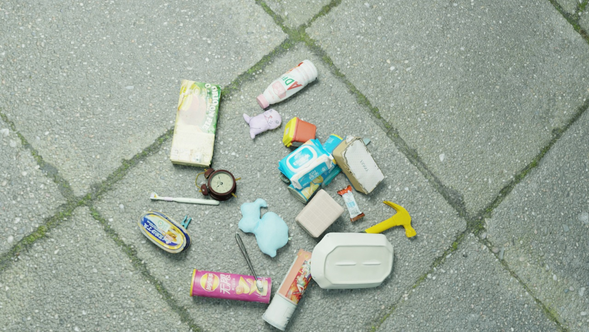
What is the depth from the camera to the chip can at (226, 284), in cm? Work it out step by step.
Edge pixels: (191, 282), (271, 291)
True span across the line of sight ≈ 21.7 cm
Apparent span = √((271 − 191)² + (291 − 282)²) = 81 px
Focal length ≈ 420 px
Depth = focal length × true span ÷ apparent span = 420 × 21.7 ÷ 81 = 112.5 cm
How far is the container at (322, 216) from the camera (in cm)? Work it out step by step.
Edge pixels: (333, 199), (304, 230)
True span across the line of sight ≈ 12.1 cm
Apparent span = √((333 − 304)² + (230 − 199)²) = 42 px
Depth = focal length × true span ÷ apparent span = 420 × 12.1 ÷ 42 = 121.0 cm
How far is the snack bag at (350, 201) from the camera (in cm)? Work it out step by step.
Edge pixels: (343, 188), (358, 219)
True span across the line of sight ≈ 10.1 cm
Apparent span = √((358 − 343)² + (219 − 188)²) = 34 px
Depth = focal length × true span ÷ apparent span = 420 × 10.1 ÷ 34 = 124.8 cm
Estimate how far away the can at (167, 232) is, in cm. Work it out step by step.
Edge pixels: (141, 215), (187, 247)
True span across the line of sight ≈ 15.1 cm
Apparent span = √((187 − 141)² + (247 − 215)²) = 56 px
Depth = focal length × true span ÷ apparent span = 420 × 15.1 ÷ 56 = 113.2 cm
